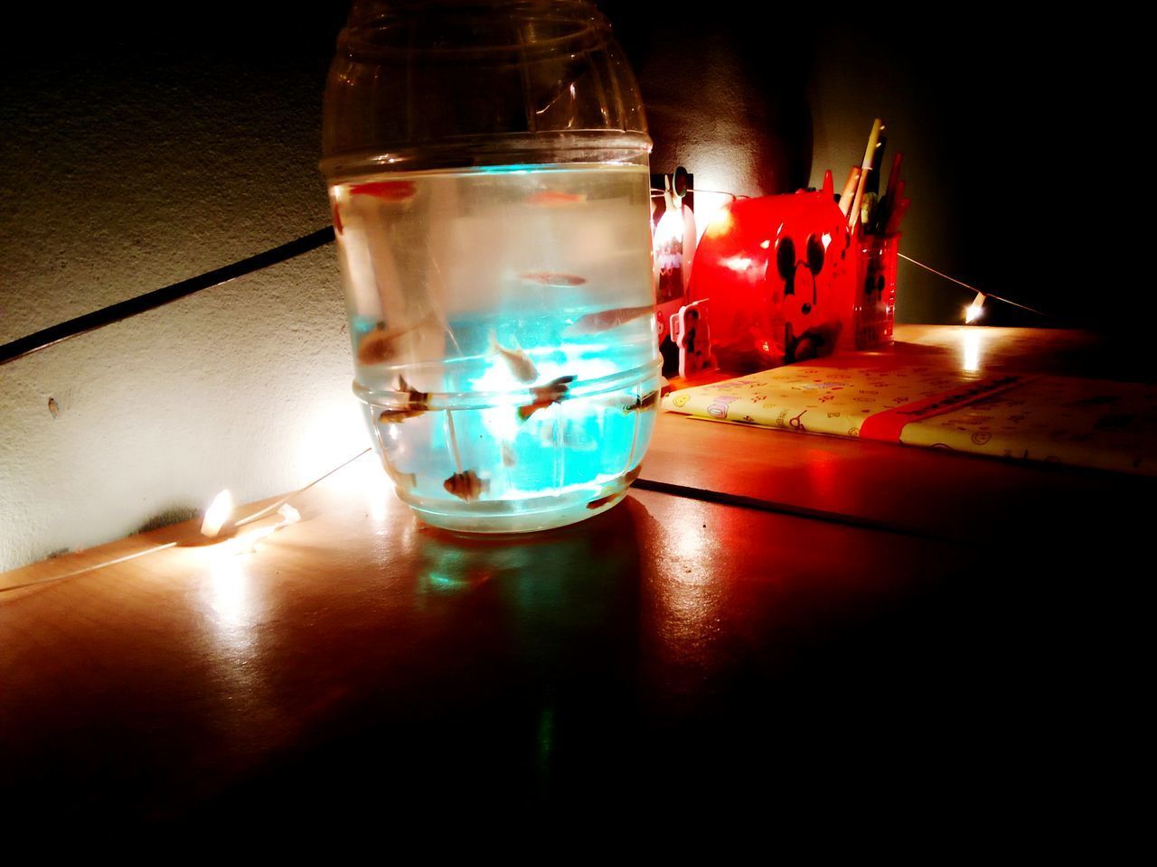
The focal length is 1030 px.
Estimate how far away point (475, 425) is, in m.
0.39
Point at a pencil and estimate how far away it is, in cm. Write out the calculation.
Position in the image: (864, 172)
Endpoints: (850, 230), (879, 118)
Span in pixels = √((879 - 850)² + (230 - 118)²) = 116 px
Real span ≈ 8.4 cm
Depth = focal length × real span / span in pixels = 1030 × 8.4 / 116 = 74.6 cm
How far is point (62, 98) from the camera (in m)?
0.39
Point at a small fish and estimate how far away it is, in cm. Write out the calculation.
Position in the image: (608, 319)
Endpoints: (567, 330), (653, 308)
Span in pixels = √((653 - 567)² + (330 - 308)²) = 89 px
Real span ≈ 3.5 cm
Depth = focal length × real span / span in pixels = 1030 × 3.5 / 89 = 40.5 cm
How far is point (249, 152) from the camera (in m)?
0.44
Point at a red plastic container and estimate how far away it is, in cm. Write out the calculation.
Position in the image: (777, 279)
Endpoints: (752, 368), (801, 193)
Span in pixels = √((801 - 752)² + (368 - 193)²) = 182 px
Real span ≈ 12.1 cm
Depth = focal length × real span / span in pixels = 1030 × 12.1 / 182 = 68.5 cm
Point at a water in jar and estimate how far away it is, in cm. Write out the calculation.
Position in the image: (504, 338)
Endpoints: (474, 172), (536, 528)
Span in pixels = √((536 - 474)² + (528 - 172)²) = 361 px
Real span ≈ 13.9 cm
Depth = focal length × real span / span in pixels = 1030 × 13.9 / 361 = 39.7 cm
